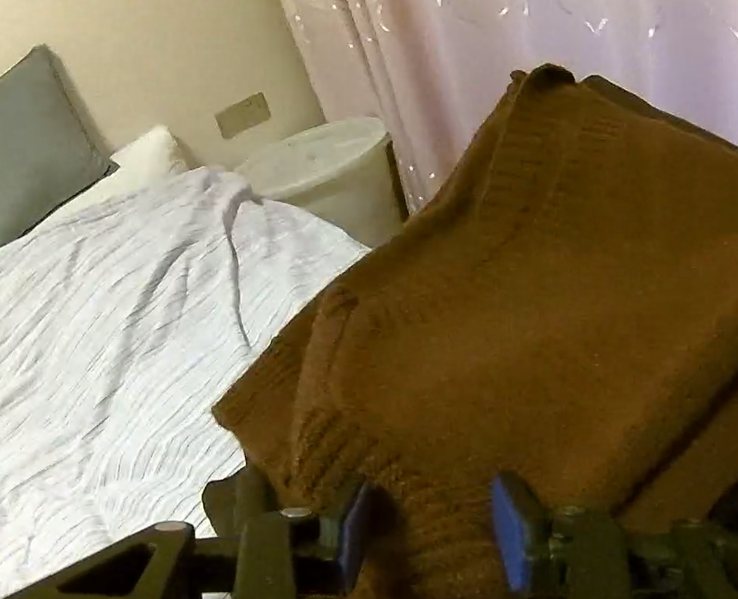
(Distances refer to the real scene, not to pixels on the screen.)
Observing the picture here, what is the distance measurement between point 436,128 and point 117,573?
1.44 metres

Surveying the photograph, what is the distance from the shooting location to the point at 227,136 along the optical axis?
1458mm

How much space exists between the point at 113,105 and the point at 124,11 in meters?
0.23

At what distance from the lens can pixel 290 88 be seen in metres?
1.52

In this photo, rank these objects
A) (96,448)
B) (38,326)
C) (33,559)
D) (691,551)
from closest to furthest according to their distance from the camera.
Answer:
(691,551)
(33,559)
(96,448)
(38,326)

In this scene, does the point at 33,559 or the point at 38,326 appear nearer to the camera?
the point at 33,559

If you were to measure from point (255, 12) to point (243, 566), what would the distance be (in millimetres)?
1528

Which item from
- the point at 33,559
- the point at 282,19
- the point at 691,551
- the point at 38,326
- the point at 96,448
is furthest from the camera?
the point at 282,19

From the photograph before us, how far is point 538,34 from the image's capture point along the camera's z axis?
1027 mm

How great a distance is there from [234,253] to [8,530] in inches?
21.10

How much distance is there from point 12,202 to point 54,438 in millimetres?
589

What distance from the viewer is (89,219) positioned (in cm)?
105.5

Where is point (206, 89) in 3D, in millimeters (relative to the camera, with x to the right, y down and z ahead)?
(-417, -533, 1358)

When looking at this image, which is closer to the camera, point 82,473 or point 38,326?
point 82,473

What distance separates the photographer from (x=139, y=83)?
1237 millimetres

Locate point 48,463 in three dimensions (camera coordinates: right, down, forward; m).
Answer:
(-0.447, 0.208, 0.684)

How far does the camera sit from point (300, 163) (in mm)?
1489

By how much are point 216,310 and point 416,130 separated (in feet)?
2.71

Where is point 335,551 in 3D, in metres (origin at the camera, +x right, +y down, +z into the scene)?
(-0.007, 0.044, 0.095)

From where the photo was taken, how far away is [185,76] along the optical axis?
130.8 cm

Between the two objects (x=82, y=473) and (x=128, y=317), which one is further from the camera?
(x=128, y=317)

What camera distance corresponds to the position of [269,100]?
4.928 ft

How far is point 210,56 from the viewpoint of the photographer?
133.1cm
